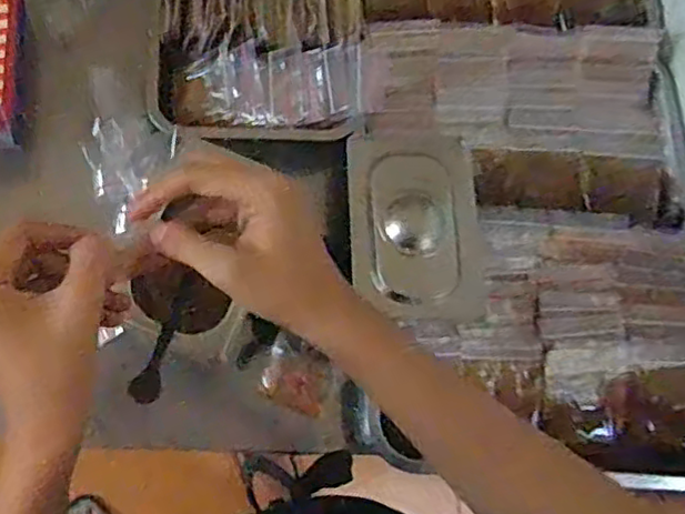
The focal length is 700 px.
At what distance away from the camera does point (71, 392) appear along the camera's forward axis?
0.34 meters

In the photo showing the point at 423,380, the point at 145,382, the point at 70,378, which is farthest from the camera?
the point at 423,380

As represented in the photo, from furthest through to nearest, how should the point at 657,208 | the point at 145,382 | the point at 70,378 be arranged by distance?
the point at 657,208 → the point at 145,382 → the point at 70,378

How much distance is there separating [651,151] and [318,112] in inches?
12.66

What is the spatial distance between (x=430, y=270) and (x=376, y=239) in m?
0.05

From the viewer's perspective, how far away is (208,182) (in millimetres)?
389

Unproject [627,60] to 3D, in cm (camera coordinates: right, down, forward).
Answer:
(26.5, -19.5, 77.4)

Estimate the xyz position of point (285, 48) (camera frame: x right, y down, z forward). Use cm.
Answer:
(-5.9, -20.6, 68.8)

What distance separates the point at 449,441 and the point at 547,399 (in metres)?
0.09

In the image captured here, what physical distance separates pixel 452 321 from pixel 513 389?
0.251 ft

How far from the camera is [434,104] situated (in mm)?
724

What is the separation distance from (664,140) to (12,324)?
65.8 centimetres

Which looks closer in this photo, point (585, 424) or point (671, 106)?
point (585, 424)

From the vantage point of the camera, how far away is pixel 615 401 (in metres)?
0.70

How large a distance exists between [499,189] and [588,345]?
0.533ft

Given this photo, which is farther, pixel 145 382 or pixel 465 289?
pixel 465 289

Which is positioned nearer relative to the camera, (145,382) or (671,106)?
(145,382)

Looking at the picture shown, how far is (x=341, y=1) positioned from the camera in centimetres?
70.8

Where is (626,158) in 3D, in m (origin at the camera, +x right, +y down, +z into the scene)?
(0.254, -0.096, 0.753)

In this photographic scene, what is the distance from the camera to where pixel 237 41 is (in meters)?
0.68

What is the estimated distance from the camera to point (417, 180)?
26.81 inches

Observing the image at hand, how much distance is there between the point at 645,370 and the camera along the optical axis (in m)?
0.70

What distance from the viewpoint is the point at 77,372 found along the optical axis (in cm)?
34.6
